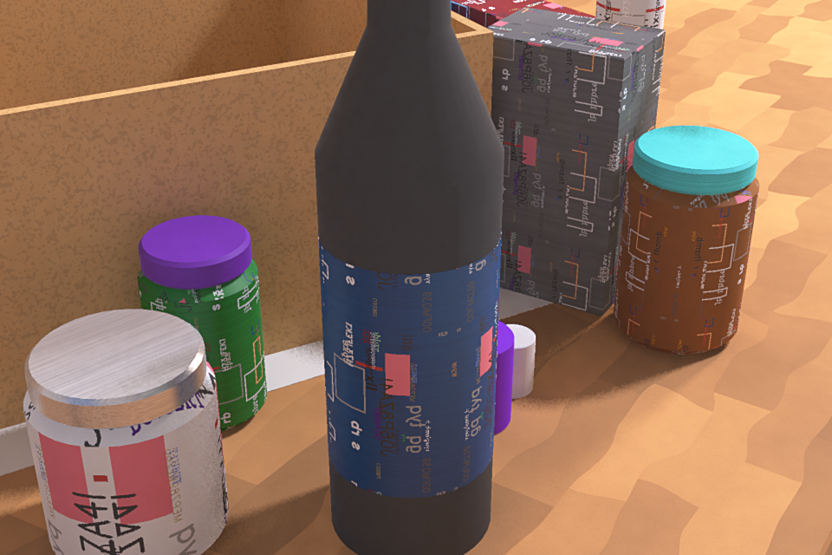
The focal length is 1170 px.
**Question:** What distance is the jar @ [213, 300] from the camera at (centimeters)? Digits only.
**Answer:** 56.9

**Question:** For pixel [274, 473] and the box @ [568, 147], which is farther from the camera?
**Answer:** box @ [568, 147]

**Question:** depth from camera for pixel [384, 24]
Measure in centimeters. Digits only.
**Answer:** 42.9

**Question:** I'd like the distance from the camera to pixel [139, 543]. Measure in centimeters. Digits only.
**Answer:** 50.1

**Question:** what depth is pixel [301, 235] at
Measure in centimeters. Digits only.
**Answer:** 65.3

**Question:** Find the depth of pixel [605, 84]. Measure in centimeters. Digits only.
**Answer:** 64.7

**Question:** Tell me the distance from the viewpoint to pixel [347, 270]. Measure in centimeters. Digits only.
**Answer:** 46.1

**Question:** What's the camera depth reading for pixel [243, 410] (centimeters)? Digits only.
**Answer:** 60.8

